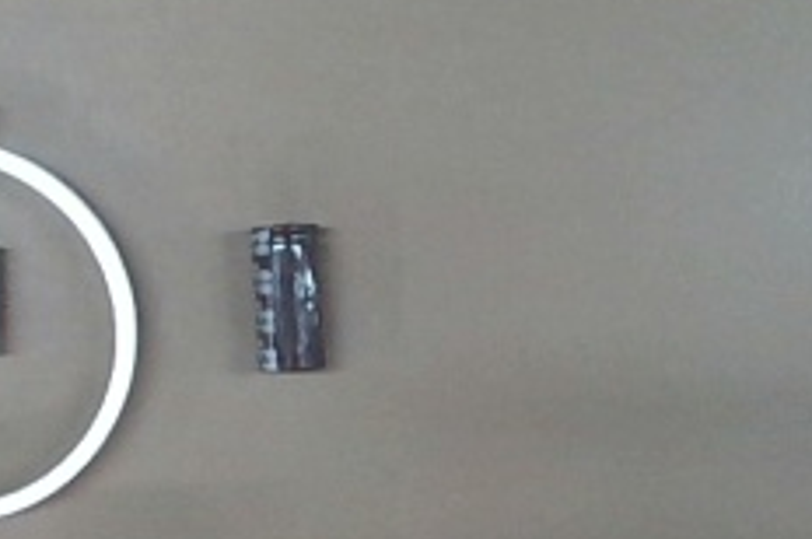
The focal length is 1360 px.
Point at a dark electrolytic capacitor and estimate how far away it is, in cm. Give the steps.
Pixel: (292, 288)
Edges: (286, 225), (291, 368)
Span in the image = √((291 − 286)² + (368 − 225)²) = 143 px
True span ≈ 6.0 cm
Depth = focal length × true span / span in the image = 1360 × 6.0 / 143 = 57.1 cm
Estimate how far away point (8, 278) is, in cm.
59.3
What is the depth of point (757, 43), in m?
0.58
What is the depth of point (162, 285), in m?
0.59
